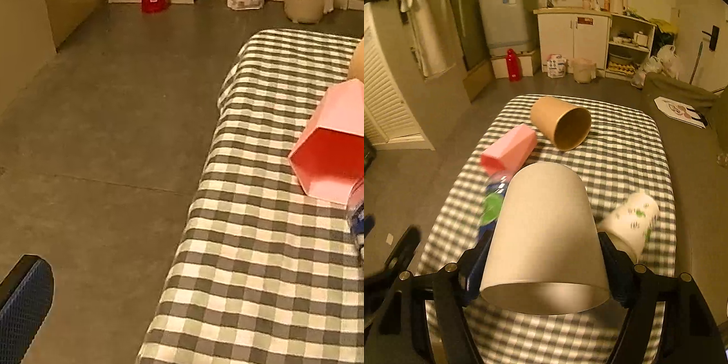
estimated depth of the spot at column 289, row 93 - 15 in
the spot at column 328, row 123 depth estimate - 10 in
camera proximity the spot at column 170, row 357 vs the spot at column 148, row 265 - The spot at column 170, row 357
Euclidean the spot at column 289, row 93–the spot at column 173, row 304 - 10 in
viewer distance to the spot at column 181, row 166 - 41 in
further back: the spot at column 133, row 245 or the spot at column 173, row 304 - The spot at column 133, row 245
